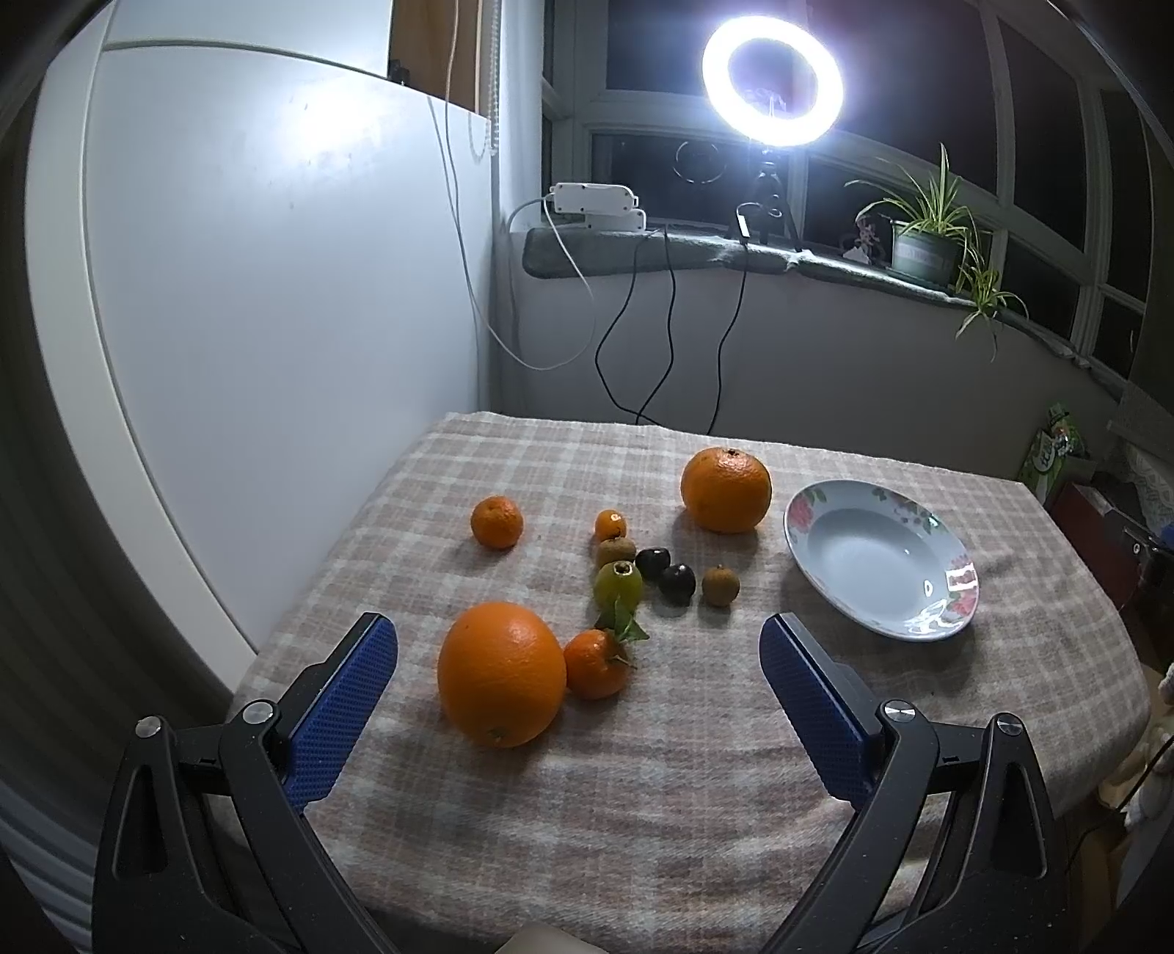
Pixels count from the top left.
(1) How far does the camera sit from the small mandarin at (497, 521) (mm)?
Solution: 322 mm
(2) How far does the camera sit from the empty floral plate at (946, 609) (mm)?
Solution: 242 mm
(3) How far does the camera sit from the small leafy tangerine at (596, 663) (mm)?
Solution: 223 mm
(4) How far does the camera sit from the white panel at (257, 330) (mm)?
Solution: 233 mm
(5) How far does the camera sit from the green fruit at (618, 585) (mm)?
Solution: 277 mm
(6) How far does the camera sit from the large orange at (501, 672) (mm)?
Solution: 185 mm
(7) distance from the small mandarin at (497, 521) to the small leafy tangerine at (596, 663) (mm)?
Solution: 138 mm
